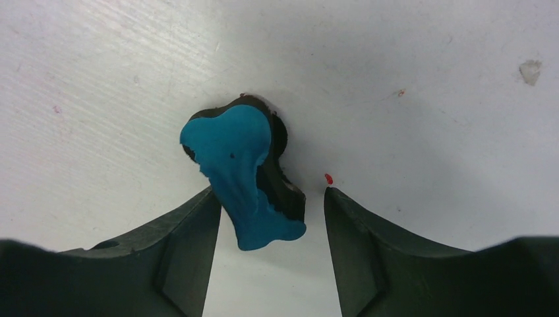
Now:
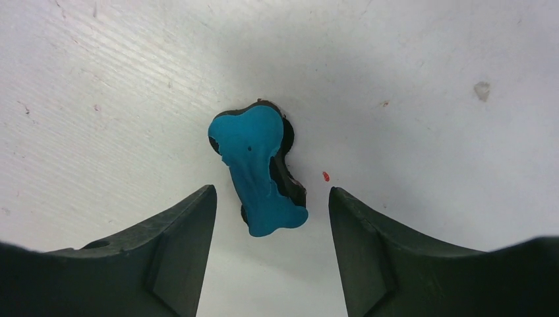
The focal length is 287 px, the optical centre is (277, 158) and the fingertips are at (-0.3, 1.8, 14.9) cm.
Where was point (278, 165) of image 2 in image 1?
[268, 172]
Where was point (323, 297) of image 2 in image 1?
[328, 295]
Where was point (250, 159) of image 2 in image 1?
[233, 168]
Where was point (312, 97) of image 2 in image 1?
[307, 88]
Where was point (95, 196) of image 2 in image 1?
[75, 203]
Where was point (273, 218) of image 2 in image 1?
[266, 230]
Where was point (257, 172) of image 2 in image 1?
[242, 182]
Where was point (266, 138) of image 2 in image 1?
[250, 143]
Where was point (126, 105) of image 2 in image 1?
[90, 105]
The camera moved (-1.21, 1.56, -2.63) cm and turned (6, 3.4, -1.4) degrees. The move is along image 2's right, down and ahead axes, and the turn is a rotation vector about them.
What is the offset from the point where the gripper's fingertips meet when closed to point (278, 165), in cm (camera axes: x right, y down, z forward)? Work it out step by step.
Same point in image 1: (268, 172)
Lens distortion: small
Without the rotation = (268, 172) rotated by (-6, -3.4, 1.4) degrees = (250, 202)
Disparity in y = 202 - 165 = 37 px
Pixels from centre = 202 - 158 = 44 px
Depth = (focal length × move down - pixels from centre × move ahead) / disparity = (287 × 1.56 - 44 × (-2.63)) / 37 = (447.72 - (-115.72)) / 37 = 563.44 / 37 = 15.2 cm
Right of the camera = (x - centre x) × depth / focal length = (278 - 277) × 15.2 / 287 = 0.1 cm
Down from the camera = (y - centre y) × depth / focal length = (165 - 158) × 15.2 / 287 = 0.4 cm
Offset = (right, down, depth) - fingertips = (0.1, 0.4, 15.2) - (-0.3, 1.8, 14.9) = (0.4, -1.4, 0.3) cm
Between the fingers? maybe
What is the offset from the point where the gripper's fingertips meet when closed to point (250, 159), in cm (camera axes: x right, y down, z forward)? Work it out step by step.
Same point in image 1: (233, 168)
Lens distortion: small
Without the rotation = (233, 168) rotated by (-6, -3.4, 1.4) degrees = (214, 197)
Disparity in y = 197 - 159 = 38 px
Pixels from centre = 197 - 158 = 39 px
Depth = (focal length × move down - pixels from centre × move ahead) / disparity = (287 × 1.56 - 39 × (-2.63)) / 38 = (447.72 - (-102.57)) / 38 = 550.29 / 38 = 14.5 cm
Right of the camera = (x - centre x) × depth / focal length = (250 - 277) × 14.5 / 287 = -1.4 cm
Down from the camera = (y - centre y) × depth / focal length = (159 - 158) × 14.5 / 287 = 0.1 cm
Offset = (right, down, depth) - fingertips = (-1.4, 0.1, 14.5) - (-0.3, 1.8, 14.9) = (-1.1, -1.7, -0.4) cm
Between the fingers? maybe
